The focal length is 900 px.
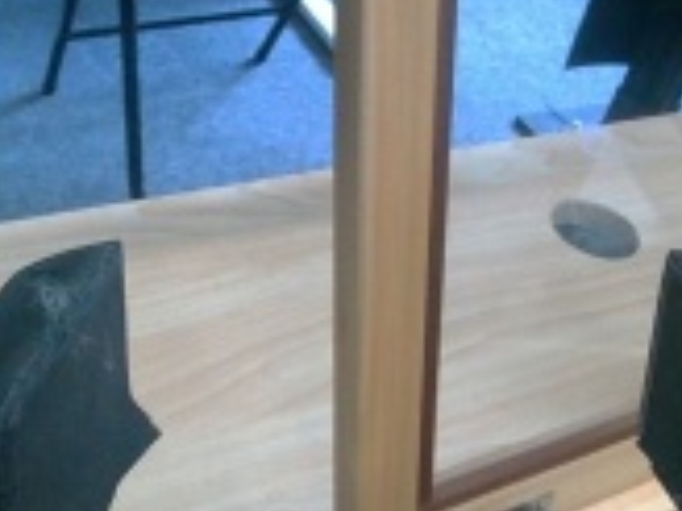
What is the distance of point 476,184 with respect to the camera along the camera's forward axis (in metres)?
0.227

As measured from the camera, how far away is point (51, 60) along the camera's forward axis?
1.460 meters

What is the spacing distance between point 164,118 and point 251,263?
1.131 metres

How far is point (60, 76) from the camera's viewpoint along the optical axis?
1.562 meters

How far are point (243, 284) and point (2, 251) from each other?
110 millimetres

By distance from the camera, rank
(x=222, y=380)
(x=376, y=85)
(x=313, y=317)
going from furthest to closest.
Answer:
1. (x=313, y=317)
2. (x=222, y=380)
3. (x=376, y=85)

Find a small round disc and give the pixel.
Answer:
(596, 226)

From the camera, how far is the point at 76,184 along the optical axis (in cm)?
135.8

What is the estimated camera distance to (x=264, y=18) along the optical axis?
181.2cm

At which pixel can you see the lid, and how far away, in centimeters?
(397, 159), 19.4 centimeters

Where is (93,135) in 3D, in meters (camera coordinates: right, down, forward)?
(-0.404, -0.196, 1.458)

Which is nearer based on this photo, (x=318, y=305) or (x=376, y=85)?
(x=376, y=85)

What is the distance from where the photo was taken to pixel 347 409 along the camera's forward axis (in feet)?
0.712

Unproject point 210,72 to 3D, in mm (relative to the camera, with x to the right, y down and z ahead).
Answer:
(-238, -331, 1631)

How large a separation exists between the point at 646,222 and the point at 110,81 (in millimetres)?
1433

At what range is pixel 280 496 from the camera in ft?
1.101

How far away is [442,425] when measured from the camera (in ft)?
0.775

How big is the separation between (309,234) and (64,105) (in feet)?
3.832

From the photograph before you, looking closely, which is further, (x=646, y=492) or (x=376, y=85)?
(x=646, y=492)
